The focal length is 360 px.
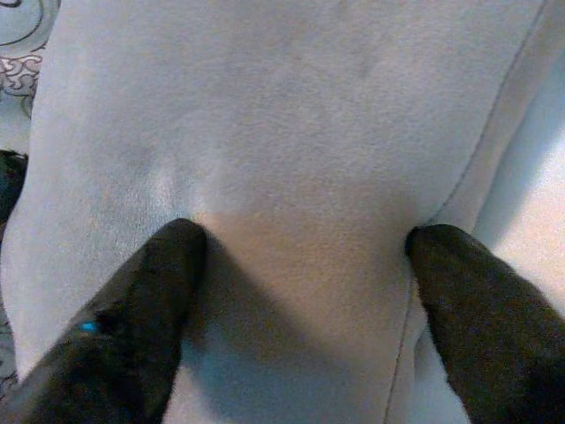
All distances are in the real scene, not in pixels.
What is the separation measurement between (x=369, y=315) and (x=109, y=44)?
0.358 ft

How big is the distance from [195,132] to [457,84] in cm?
6.8

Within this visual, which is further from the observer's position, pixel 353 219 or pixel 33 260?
pixel 33 260

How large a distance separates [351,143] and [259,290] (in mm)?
44

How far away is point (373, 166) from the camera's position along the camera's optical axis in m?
0.09

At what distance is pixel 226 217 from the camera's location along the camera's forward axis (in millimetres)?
95

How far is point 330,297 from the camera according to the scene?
0.09 m

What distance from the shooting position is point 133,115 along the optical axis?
0.348 ft

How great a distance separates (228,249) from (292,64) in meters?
0.05

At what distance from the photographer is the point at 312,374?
0.09 metres

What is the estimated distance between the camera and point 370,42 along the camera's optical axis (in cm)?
8.8

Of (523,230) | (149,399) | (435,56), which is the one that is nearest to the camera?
(149,399)

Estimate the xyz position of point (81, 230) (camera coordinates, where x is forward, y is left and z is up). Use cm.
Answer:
(11.5, 6.3, -0.6)

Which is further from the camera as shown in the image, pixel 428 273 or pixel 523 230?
pixel 523 230

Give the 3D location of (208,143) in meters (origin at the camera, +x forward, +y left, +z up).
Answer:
(0.097, 0.019, 0.018)

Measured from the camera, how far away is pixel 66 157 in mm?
120

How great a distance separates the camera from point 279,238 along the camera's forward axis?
0.303ft

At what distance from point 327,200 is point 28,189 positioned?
4.70 inches

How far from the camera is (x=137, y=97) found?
106mm

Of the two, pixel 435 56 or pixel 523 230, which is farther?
pixel 523 230

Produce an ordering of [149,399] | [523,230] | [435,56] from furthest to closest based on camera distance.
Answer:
1. [523,230]
2. [435,56]
3. [149,399]

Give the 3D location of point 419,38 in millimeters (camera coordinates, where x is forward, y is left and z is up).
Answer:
(86, -34, 42)

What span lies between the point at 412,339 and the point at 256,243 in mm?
50
